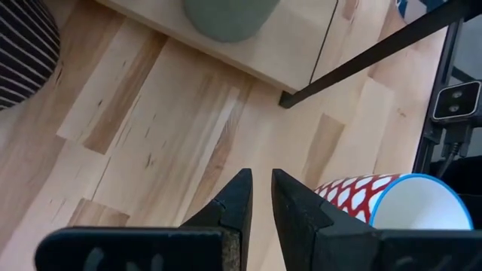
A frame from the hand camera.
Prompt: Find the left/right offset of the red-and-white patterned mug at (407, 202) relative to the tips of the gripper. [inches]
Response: Something like 4.8 inches right.

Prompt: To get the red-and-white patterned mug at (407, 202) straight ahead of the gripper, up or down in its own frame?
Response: It's down in the gripper's frame.

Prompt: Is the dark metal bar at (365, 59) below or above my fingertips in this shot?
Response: In the shot, the dark metal bar at (365, 59) is above the fingertips.

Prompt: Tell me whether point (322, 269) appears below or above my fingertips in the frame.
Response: Point (322, 269) appears below the fingertips in the frame.

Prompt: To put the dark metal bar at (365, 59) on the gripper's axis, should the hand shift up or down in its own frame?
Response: Move up.

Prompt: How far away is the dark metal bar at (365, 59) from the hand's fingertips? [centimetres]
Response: 9.8 centimetres.

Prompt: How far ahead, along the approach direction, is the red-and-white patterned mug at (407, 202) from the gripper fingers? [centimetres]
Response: The red-and-white patterned mug at (407, 202): 6.7 centimetres.

